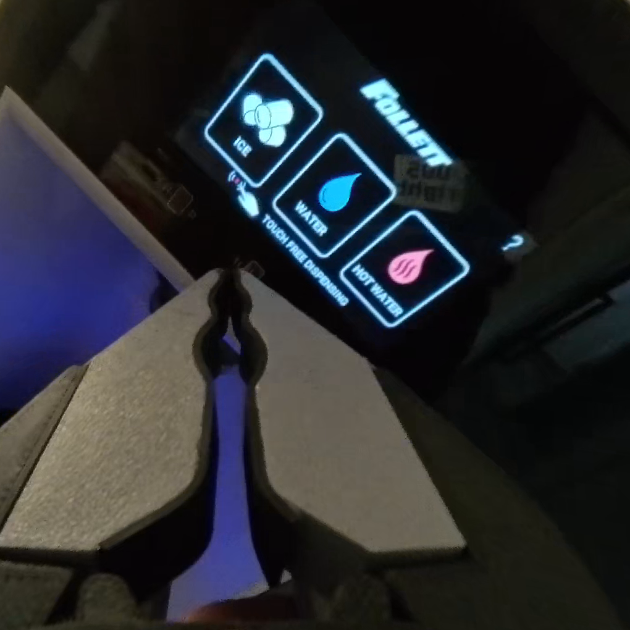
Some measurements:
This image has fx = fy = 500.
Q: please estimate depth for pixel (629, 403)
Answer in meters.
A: 0.154
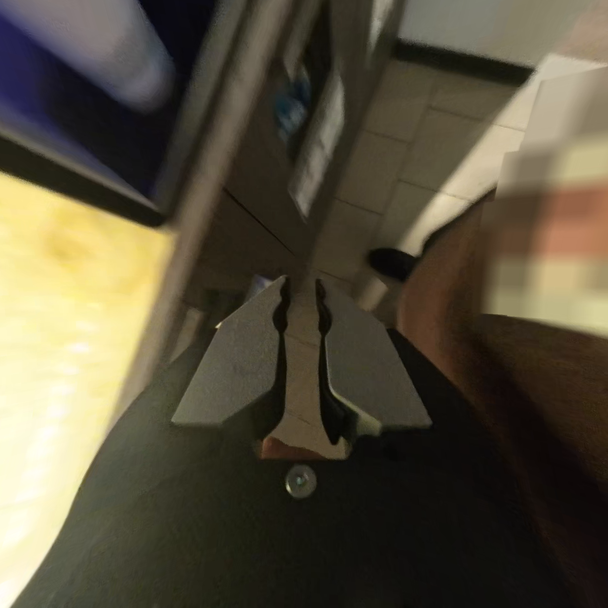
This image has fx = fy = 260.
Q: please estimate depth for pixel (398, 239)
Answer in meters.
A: 1.021
